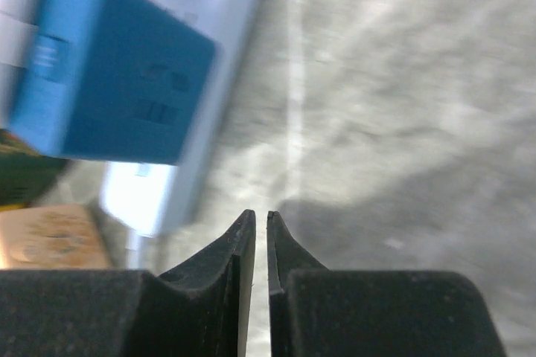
Operator: Along the tool's pointing axis, how far past the tip is the blue cube socket? Measure in centimetres.
Robot: 1.7 cm
Operator: How far forward of the tool tip is the white power strip located at column 150, row 193, along the tool axis? Measure in centimetres.
Robot: 1.8 cm
Operator: How far does the arm still need to advance before the fingertips are even with the plug located at column 40, row 237? Measure in centimetres.
Robot: 1.2 cm
Operator: What lateral offset do the fingertips have to make up to be aligned with the plug located at column 40, row 237? Measure in centimetres.
Robot: left: 13.2 cm
Operator: lateral delta fingertips to the white power strip located at column 150, row 193
Measure in centimetres.
Robot: left: 5.7 cm
Operator: To get my fingers lined up with the blue cube socket, which way and how far do I move sideways? Measure in centimetres.
Robot: left: 4.5 cm
